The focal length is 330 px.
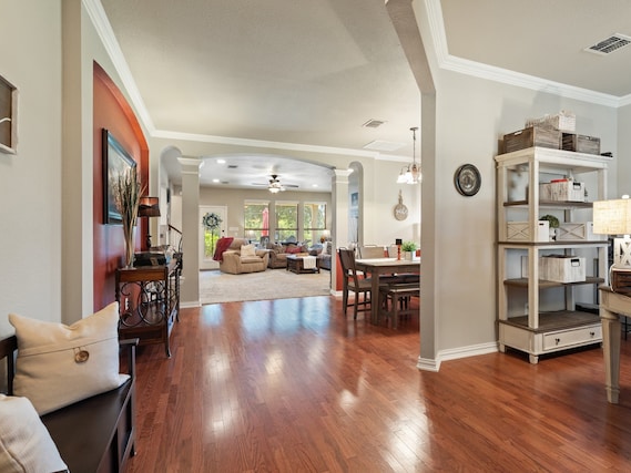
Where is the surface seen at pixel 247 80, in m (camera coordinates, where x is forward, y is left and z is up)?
(3.39, 0.68, 1.59)

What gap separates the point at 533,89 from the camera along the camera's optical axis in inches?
131

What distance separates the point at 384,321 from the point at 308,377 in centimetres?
201

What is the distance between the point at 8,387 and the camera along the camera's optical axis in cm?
145

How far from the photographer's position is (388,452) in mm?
1764

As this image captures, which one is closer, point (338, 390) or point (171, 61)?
point (338, 390)

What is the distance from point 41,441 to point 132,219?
265 cm

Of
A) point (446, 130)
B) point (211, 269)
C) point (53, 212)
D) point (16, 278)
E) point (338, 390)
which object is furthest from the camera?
point (211, 269)

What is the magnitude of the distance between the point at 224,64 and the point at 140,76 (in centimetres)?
94

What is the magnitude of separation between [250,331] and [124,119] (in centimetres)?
281

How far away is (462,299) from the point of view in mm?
3066

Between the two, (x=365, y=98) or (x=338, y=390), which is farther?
(x=365, y=98)

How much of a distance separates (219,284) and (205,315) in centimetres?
293

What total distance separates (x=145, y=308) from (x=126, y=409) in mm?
2337

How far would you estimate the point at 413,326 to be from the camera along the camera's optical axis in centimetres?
426

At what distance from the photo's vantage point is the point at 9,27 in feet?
4.89

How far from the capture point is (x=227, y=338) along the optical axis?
3797mm

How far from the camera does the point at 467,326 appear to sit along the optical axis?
309 centimetres

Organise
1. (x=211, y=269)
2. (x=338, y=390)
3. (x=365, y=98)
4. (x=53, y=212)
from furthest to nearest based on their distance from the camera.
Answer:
(x=211, y=269), (x=365, y=98), (x=338, y=390), (x=53, y=212)

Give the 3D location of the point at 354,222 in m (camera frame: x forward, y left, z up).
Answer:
(8.83, -1.05, 0.39)

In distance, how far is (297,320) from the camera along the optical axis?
14.9ft

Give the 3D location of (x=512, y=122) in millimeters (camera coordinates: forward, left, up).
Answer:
(3253, -1988, 1148)
